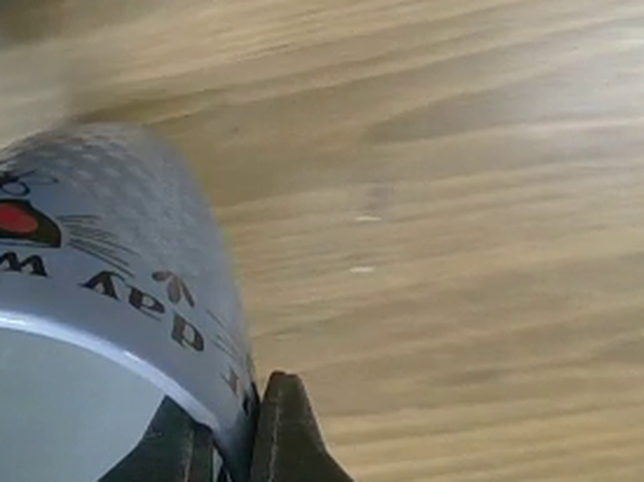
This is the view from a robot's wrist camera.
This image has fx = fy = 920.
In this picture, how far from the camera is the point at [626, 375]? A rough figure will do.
25 centimetres
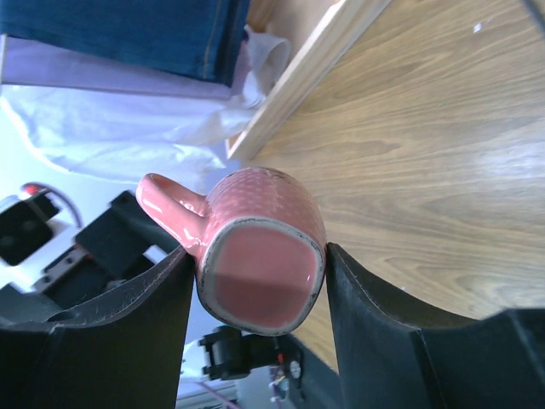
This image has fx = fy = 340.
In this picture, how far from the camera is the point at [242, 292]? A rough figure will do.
12 centimetres
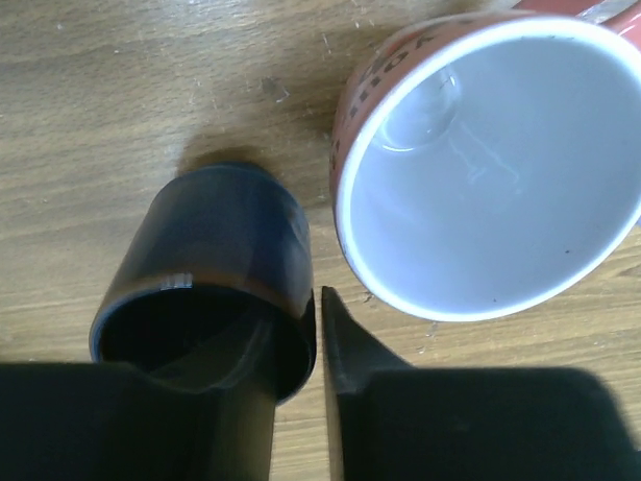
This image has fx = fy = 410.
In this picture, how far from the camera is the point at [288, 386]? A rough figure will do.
13 centimetres
